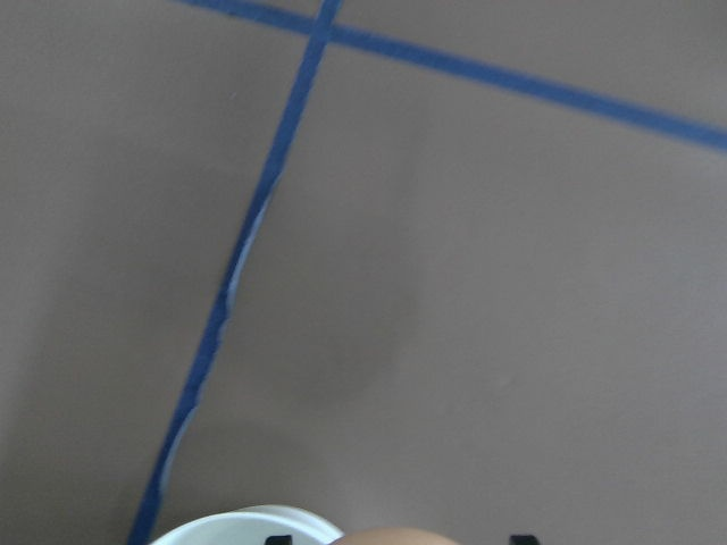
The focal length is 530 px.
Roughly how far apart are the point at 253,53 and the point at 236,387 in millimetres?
170

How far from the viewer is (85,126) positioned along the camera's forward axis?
0.28m

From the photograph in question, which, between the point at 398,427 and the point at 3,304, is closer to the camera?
the point at 398,427

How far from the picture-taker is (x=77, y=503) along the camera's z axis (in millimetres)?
258

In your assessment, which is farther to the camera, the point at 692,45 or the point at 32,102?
the point at 32,102

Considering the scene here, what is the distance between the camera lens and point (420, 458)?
0.816ft

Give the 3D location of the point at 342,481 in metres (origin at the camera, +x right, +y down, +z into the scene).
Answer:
(-0.010, 0.098, 0.250)

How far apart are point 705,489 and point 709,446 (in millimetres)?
19

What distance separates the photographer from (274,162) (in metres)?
0.27

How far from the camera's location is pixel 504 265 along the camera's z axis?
0.832 feet

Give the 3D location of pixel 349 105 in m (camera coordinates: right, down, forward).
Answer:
(-0.007, -0.086, 0.266)

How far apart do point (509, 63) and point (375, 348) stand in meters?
0.16

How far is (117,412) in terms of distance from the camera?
26.1 cm

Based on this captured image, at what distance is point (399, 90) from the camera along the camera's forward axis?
0.869ft

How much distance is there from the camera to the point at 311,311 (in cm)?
25.9

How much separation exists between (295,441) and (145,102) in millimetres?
189

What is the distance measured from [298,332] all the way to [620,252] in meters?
0.16

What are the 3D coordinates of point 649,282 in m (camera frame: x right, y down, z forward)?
(0.134, 0.003, 0.248)

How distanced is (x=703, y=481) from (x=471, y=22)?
9.61 inches

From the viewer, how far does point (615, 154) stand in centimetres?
25.4
